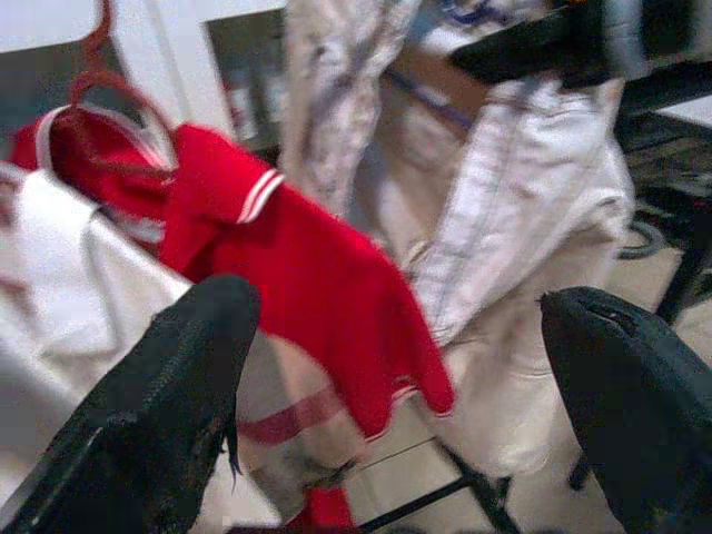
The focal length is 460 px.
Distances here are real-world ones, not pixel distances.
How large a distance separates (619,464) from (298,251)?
0.173 meters

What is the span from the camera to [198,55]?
66.0 cm

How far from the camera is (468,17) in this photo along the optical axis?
0.287 metres

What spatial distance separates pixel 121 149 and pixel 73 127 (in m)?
0.030

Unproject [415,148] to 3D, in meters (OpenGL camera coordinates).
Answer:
(0.047, 0.100, -0.376)

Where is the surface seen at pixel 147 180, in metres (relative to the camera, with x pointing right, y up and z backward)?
(-0.132, 0.054, -0.278)

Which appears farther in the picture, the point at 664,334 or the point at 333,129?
the point at 333,129

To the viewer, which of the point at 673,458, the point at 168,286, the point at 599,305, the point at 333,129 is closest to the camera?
the point at 673,458

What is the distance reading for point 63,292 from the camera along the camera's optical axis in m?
0.198

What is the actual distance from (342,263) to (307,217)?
28mm

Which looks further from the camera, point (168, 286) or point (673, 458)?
point (168, 286)

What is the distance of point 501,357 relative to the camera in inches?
18.31

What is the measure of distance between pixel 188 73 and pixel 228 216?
1.849 ft

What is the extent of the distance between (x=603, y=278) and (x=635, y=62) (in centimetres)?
14.7

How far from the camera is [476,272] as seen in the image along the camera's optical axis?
337 mm

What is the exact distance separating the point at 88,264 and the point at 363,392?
5.68 inches

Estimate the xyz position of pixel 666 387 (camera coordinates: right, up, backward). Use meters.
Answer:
(0.043, -0.017, -0.062)

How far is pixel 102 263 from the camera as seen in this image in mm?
194

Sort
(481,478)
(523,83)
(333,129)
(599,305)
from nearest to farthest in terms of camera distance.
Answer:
(599,305), (523,83), (333,129), (481,478)

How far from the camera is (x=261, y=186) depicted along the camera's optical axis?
0.211 meters

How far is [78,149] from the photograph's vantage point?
0.273 m

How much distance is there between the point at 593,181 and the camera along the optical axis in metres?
0.276

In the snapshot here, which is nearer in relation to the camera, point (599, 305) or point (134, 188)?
point (599, 305)
